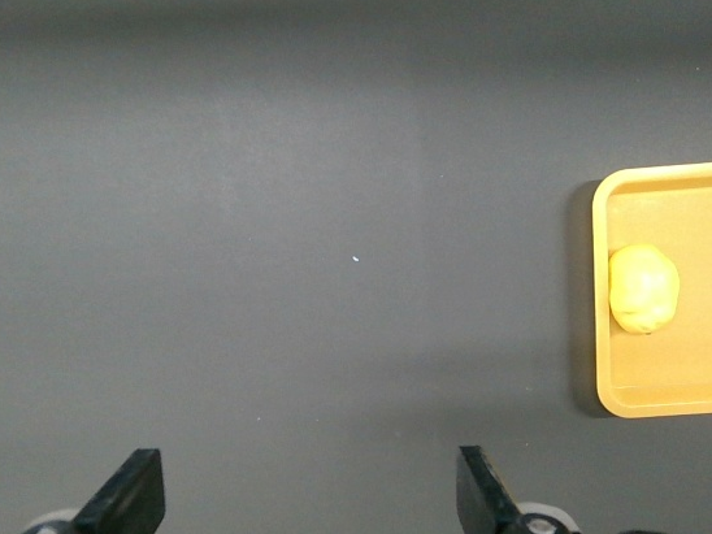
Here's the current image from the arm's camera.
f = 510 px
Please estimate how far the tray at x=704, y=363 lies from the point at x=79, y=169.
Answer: around 72.7 cm
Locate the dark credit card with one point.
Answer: not in view
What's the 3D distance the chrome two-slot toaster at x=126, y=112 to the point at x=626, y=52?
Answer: not visible
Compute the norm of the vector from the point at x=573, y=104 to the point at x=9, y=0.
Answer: around 62.0 cm
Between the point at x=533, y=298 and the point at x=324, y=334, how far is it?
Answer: around 23.5 cm
